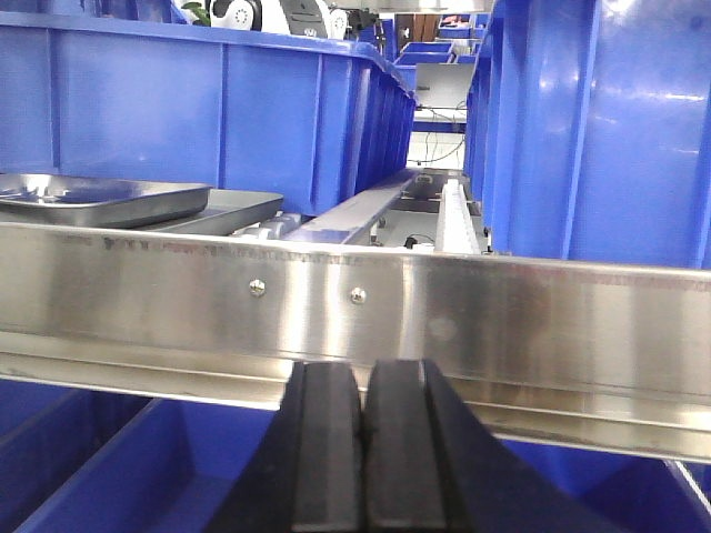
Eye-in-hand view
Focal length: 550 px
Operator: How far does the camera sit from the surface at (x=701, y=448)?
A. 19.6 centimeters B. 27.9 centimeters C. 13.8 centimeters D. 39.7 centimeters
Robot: B
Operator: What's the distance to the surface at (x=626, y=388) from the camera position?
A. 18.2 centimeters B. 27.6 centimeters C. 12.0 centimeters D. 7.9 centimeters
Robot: B
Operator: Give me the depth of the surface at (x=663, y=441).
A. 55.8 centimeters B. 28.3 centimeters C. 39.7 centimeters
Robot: B
